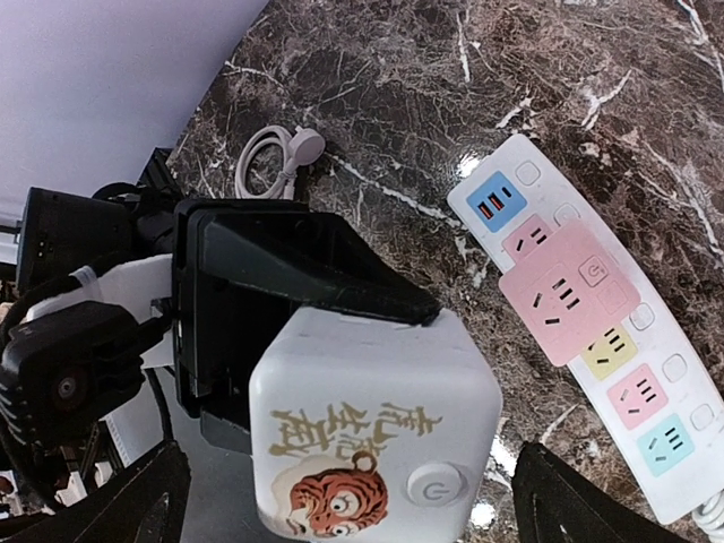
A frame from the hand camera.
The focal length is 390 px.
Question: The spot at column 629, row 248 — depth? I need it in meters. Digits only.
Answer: 0.229

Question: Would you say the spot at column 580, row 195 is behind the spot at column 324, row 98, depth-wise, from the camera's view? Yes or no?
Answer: no

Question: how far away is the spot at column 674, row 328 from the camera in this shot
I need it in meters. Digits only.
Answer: 0.185

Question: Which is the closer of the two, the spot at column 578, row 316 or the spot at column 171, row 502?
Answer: spot at column 171, row 502

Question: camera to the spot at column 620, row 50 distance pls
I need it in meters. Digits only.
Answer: 0.230

